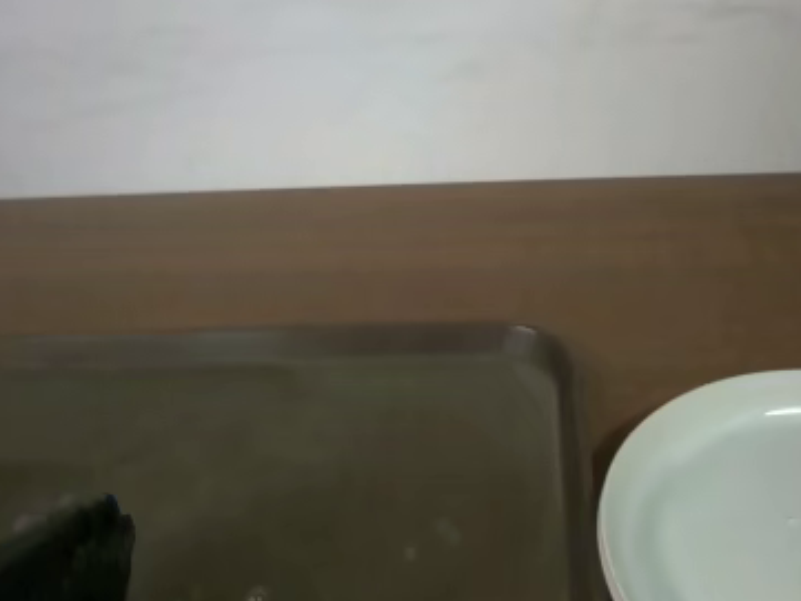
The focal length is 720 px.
Prompt: The plate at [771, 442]: nearer than 40 cm to the end effector's fingertips? Write 1 for yes and 0 for no.
Response: 1

